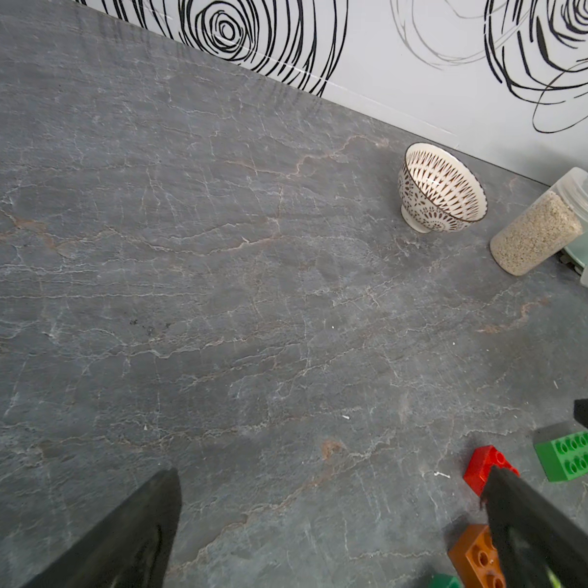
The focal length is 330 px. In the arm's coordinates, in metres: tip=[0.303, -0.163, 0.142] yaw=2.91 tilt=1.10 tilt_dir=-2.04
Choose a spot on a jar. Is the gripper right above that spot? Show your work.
Jar: pixel (576, 203)
Spot straight below the gripper: (234, 506)
Offset right in the image ≈ 0.307 m
Offset up in the image ≈ 0.268 m
Image right, in the arm's axes = (cos(yaw), sin(yaw)) = (cos(2.91), sin(2.91)) = (-0.973, 0.230)
Image up, in the arm's axes = (-sin(yaw), cos(yaw)) = (-0.230, -0.973)
Move = offset right × image right + offset up × image up = 0.307 × (-0.973, 0.230) + 0.268 × (-0.230, -0.973) = (-0.360, -0.190) m
Target = tip + move = (0.303, -0.163) + (-0.360, -0.190) = (-0.057, -0.353) m
Distance to move = √((-0.360)² + (-0.190)²) = 0.407 m
Lined up (within 0.02 m)? 0.407 ≥ 0.02, so no
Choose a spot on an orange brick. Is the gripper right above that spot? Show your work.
Orange brick: pixel (476, 560)
Spot straight below the gripper: (234, 506)
Offset right in the image ≈ 0.161 m
Offset up in the image ≈ -0.028 m
Image right, in the arm's axes = (cos(yaw), sin(yaw)) = (cos(2.91), sin(2.91)) = (-0.973, 0.230)
Image up, in the arm's axes = (-sin(yaw), cos(yaw)) = (-0.230, -0.973)
Move = offset right × image right + offset up × image up = 0.161 × (-0.973, 0.230) + (-0.028) × (-0.230, -0.973) = (-0.150, 0.064) m
Target = tip + move = (0.303, -0.163) + (-0.150, 0.064) = (0.153, -0.099) m
Distance to move = √((-0.150)² + 0.064²) = 0.163 m
Lined up (within 0.02 m)? 0.163 ≥ 0.02, so no
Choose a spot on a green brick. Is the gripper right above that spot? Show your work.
Green brick: pixel (570, 456)
Spot straight below the gripper: (234, 506)
Offset right in the image ≈ 0.300 m
Offset up in the image ≈ 0.041 m
Image right, in the arm's axes = (cos(yaw), sin(yaw)) = (cos(2.91), sin(2.91)) = (-0.973, 0.230)
Image up, in the arm's axes = (-sin(yaw), cos(yaw)) = (-0.230, -0.973)
Move = offset right × image right + offset up × image up = 0.300 × (-0.973, 0.230) + 0.041 × (-0.230, -0.973) = (-0.301, 0.029) m
Target = tip + move = (0.303, -0.163) + (-0.301, 0.029) = (0.002, -0.134) m
Distance to move = √((-0.301)² + 0.029²) = 0.302 m
Lined up (within 0.02 m)? 0.302 ≥ 0.02, so no
